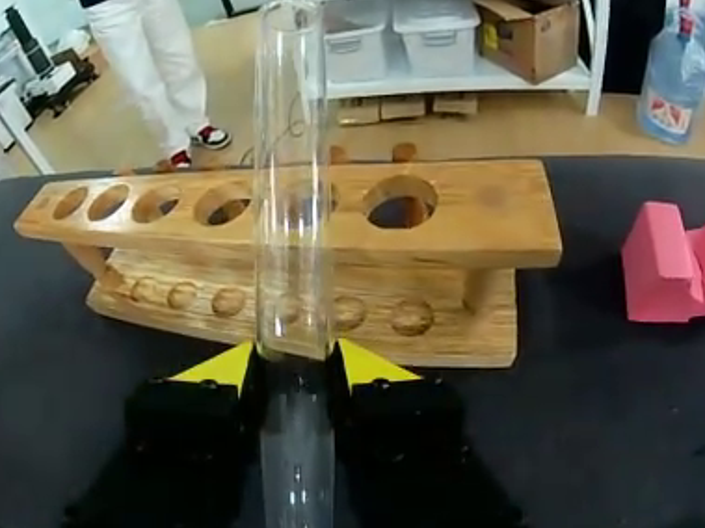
**How far into the scene is the spot at (477, 56), counting from the camera? (in meters) Round it. Format: JSON**
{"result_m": 1.33}

**Which object has the greater depth, the spot at (170, 101) or the tube at (291, 142)? Format: JSON**
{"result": "spot at (170, 101)"}

**Looking at this photo, what's the depth of the wooden rack at (462, 218)? (in meters) Round it. Format: JSON**
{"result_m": 0.10}

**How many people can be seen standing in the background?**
There is one person, seen only from the legs down.

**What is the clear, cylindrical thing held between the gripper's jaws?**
It is a clear test tube.

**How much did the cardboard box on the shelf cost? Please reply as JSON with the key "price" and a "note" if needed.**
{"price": null, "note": "The photo doesn't show what the cardboard box cost."}

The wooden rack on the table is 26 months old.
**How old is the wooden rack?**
The wooden rack is 26 months old.

**How far off is the wooden rack at (462, 218) from the tube at (291, 142)? (in meters) Round it. Format: JSON**
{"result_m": 0.05}

